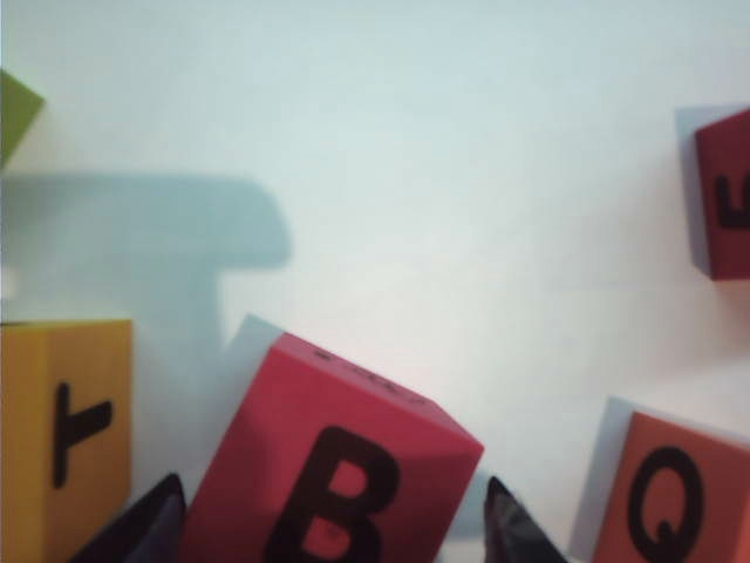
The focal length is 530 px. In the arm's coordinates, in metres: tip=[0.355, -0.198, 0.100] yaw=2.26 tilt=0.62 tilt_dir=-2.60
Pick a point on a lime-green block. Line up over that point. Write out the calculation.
Lime-green block: at (18, 112)
Going straight down, the gripper lands at: (332, 483)
Gap right in the picture: about -0.086 m
Gap up in the picture: about 0.086 m
Picture right, in the arm's axes = (cos(yaw), sin(yaw)) = (cos(2.26), sin(2.26)) = (-0.636, 0.772)
Picture up, in the arm's axes = (-sin(yaw), cos(yaw)) = (-0.772, -0.636)
Move = gap right * picture right + gap up * picture up = -0.086 * (-0.636, 0.772) + 0.086 * (-0.772, -0.636) = (-0.012, -0.121) m
Target = tip + move = (0.355, -0.198) + (-0.012, -0.121) = (0.343, -0.319) m
Distance to move = sqrt((-0.012)^2 + (-0.121)^2) = 0.122 m
Lined up before moving (within 0.02 m)? 0.122 >= 0.02, so no
